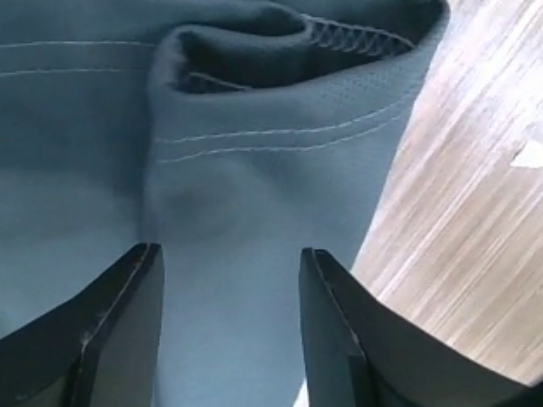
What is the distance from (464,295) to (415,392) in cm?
17.1

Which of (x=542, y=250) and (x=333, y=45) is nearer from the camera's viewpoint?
(x=333, y=45)

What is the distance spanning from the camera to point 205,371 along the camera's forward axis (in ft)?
0.694

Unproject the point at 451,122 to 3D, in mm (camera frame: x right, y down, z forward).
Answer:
(48, -22, 181)

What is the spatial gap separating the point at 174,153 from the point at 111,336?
0.226 feet

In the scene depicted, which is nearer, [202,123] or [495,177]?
[202,123]

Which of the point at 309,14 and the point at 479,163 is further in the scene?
the point at 479,163

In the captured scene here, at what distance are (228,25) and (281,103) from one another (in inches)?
0.87

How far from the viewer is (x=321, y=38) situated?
5.89 inches

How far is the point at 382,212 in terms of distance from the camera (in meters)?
0.195

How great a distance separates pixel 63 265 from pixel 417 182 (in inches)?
3.86

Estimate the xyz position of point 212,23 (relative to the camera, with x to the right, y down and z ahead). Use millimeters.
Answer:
(-12, -38, 141)

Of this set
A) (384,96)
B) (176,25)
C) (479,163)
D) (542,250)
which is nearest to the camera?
(176,25)

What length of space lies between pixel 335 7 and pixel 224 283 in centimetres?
8.2

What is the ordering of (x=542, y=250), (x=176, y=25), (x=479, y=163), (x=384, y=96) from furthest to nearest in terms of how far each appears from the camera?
(x=542, y=250) > (x=479, y=163) > (x=384, y=96) > (x=176, y=25)

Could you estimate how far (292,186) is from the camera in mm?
172

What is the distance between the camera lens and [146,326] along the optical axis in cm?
12.6

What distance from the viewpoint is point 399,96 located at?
0.537 feet

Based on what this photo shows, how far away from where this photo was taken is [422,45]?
0.504 ft

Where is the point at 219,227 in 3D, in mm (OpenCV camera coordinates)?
(-13, 6, 174)

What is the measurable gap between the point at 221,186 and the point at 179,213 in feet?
0.042

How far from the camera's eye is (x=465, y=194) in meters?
0.202

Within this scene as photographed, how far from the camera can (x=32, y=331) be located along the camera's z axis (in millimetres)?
94
